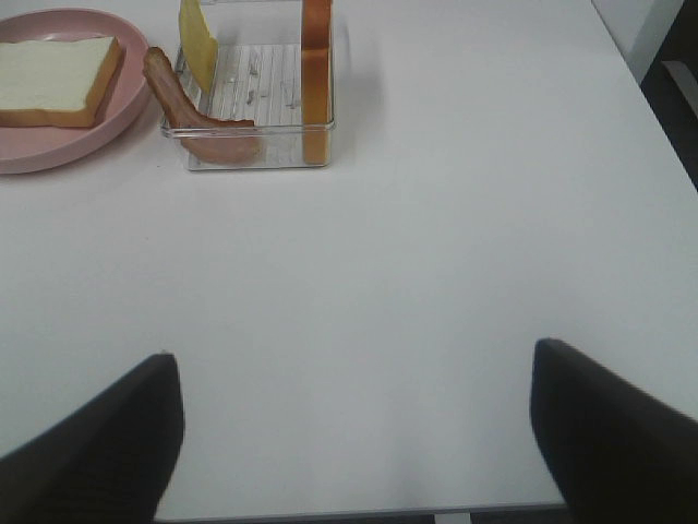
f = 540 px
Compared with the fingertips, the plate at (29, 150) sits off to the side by 0.261 meters left.
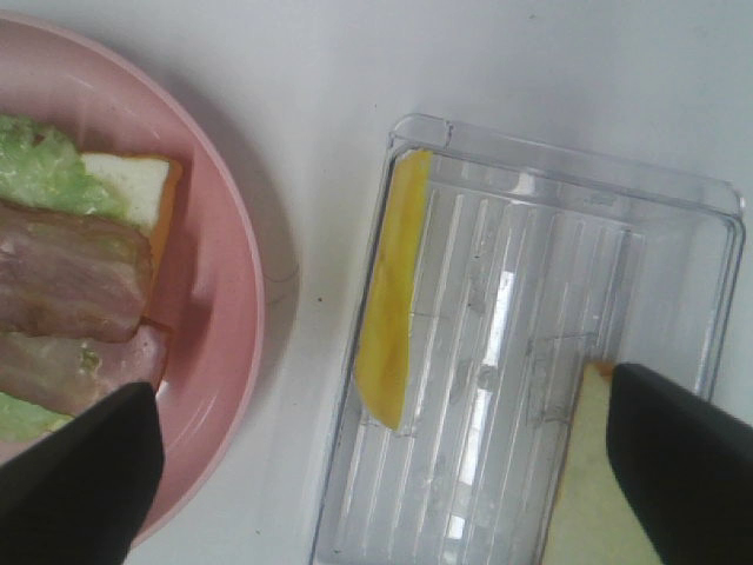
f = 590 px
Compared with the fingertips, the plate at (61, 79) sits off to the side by 0.118 meters left.
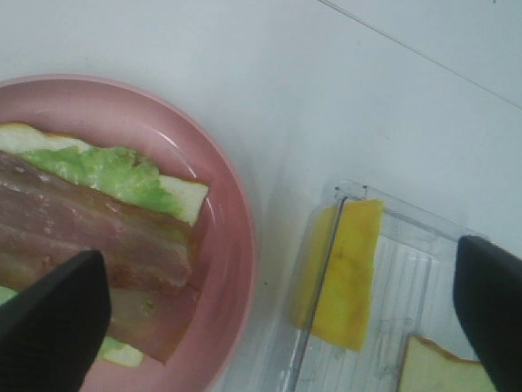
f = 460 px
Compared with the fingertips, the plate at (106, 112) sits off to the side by 0.100 meters left.
